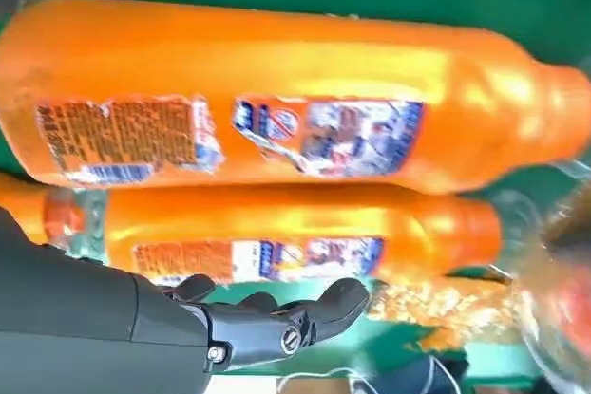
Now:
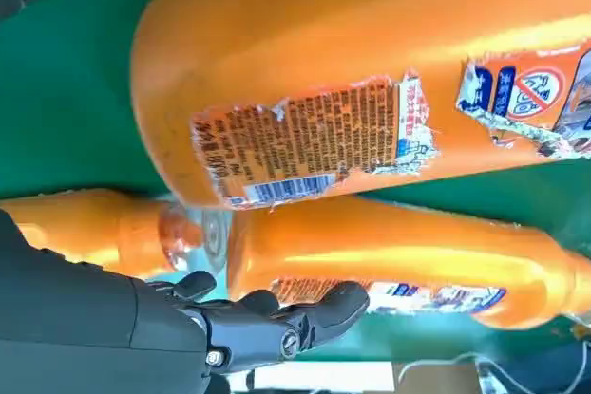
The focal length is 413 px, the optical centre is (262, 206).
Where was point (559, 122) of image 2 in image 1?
[303, 149]
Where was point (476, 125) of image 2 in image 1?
[248, 142]
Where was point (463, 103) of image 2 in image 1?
[237, 124]
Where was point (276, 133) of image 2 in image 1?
[104, 125]
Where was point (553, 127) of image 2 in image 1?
[300, 151]
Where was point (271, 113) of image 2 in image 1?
[99, 109]
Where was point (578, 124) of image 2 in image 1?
[315, 152]
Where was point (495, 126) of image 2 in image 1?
[261, 145]
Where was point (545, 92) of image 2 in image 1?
[290, 126]
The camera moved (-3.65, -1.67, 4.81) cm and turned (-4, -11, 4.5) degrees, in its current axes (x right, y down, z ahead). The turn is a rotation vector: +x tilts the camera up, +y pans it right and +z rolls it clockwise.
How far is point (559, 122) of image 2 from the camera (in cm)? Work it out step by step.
Same point in image 1: (303, 149)
Lens distortion: small
Corrected for the turn = (303, 149) rotated by (4, 11, -4.5) degrees = (381, 110)
Shift in x = 381 - 559 = -178 px
Pixels from centre = 381 - 262 = 119 px
Depth = (focal length * move right - pixels from centre * move ahead) / shift = (413 * (-3.65) - 119 * 4.81) / (-178) = (-1507.45 - 572.39) / (-178) = -2079.84 / (-178) = 11.7 cm
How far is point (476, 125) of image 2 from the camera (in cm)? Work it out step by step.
Same point in image 1: (248, 142)
Lens distortion: small
Corrected for the turn = (248, 142) rotated by (4, 11, -4.5) degrees = (322, 109)
Shift in x = 322 - 476 = -154 px
Pixels from centre = 322 - 262 = 60 px
Depth = (focal length * move right - pixels from centre * move ahead) / shift = (413 * (-3.65) - 60 * 4.81) / (-154) = (-1507.45 - 288.6) / (-154) = -1796.05 / (-154) = 11.7 cm
